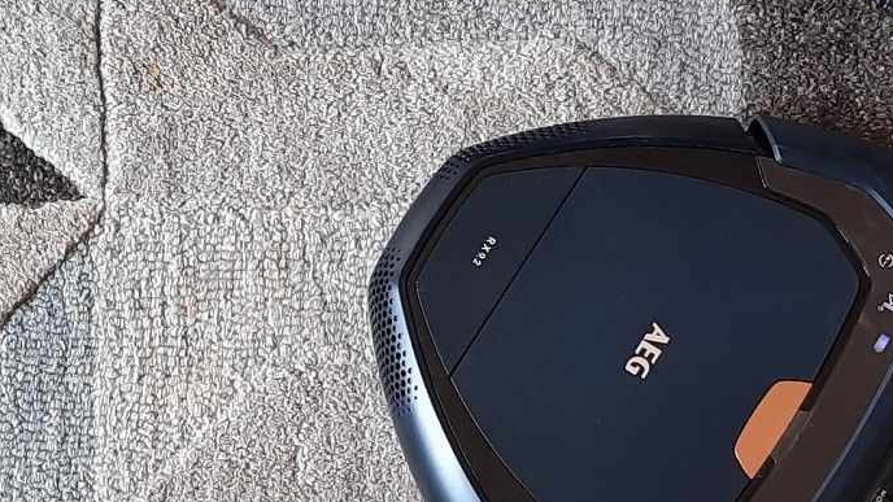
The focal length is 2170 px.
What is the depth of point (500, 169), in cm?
107.2
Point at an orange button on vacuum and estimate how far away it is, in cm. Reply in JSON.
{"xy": [769, 424], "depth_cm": 104.4}
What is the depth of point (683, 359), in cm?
105.0
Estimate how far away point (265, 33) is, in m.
1.177
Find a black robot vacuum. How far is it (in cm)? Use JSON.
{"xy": [669, 389], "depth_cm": 104.8}
